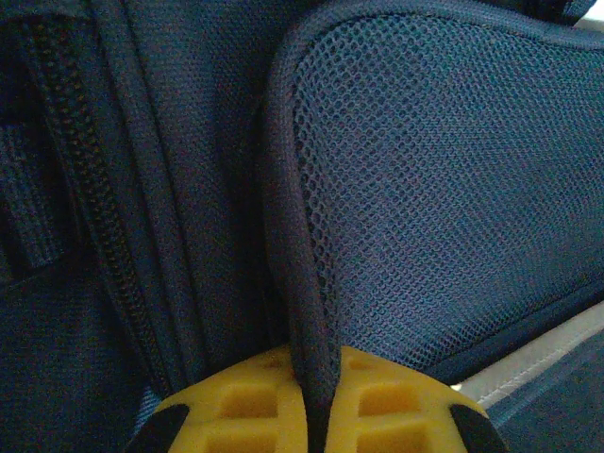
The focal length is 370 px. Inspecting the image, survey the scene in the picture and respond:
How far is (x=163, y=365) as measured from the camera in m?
0.087

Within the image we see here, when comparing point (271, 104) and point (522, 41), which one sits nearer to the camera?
point (271, 104)

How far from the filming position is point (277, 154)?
0.230 ft

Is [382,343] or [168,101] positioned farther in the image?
[382,343]

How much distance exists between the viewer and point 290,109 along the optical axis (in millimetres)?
71

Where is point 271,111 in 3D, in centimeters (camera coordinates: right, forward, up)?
(-0.5, 7.0, 2.2)

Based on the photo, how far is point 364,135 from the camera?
0.085 metres

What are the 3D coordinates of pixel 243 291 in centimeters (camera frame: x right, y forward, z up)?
(-1.3, 8.9, -1.5)

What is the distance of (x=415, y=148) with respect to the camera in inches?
3.58

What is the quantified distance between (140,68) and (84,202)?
29 mm

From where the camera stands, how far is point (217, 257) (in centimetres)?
8.4

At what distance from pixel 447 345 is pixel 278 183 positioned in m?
0.079

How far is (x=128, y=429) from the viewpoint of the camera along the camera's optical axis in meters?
0.095

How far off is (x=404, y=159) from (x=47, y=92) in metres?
0.076

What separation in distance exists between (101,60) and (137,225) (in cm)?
3.2

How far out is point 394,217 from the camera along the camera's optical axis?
95 millimetres
